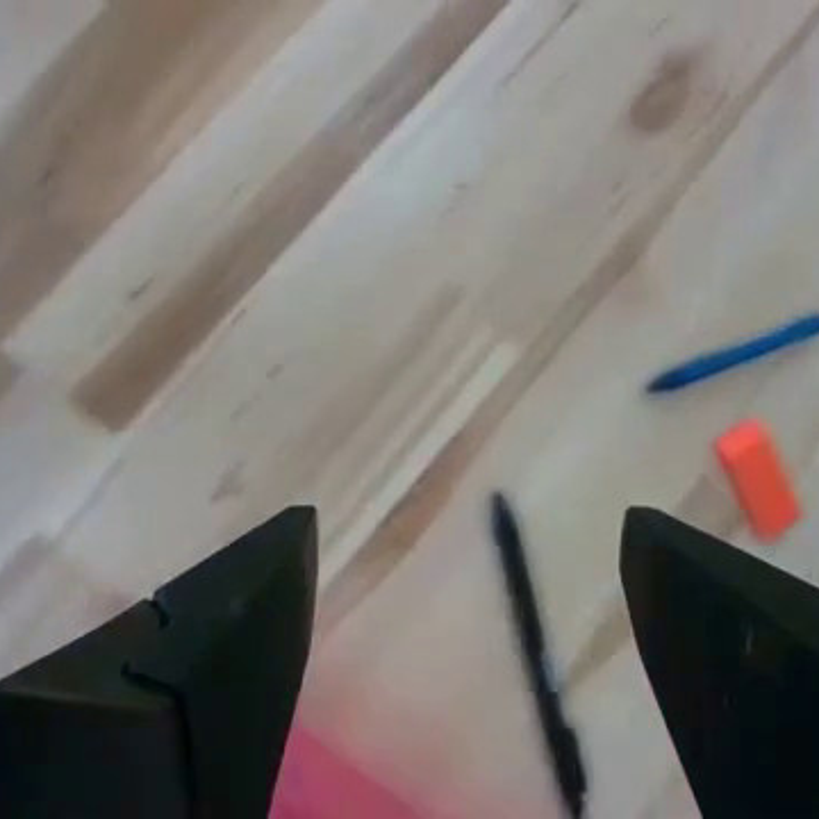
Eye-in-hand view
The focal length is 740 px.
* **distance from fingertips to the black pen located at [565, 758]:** 23.5 cm
